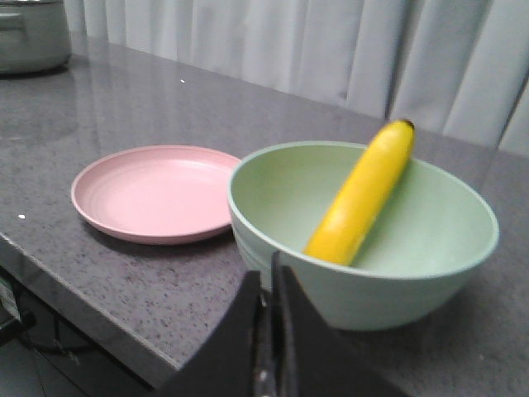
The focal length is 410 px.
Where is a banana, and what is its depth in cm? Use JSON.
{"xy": [362, 194], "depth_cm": 35.5}
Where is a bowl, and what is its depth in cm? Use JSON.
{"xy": [413, 281], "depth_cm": 23.1}
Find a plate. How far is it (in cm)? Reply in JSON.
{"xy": [153, 191], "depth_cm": 47.8}
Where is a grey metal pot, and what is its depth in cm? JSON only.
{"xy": [29, 34], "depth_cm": 77.8}
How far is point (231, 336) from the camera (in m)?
0.080
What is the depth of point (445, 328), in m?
0.334
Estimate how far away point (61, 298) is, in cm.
35.4
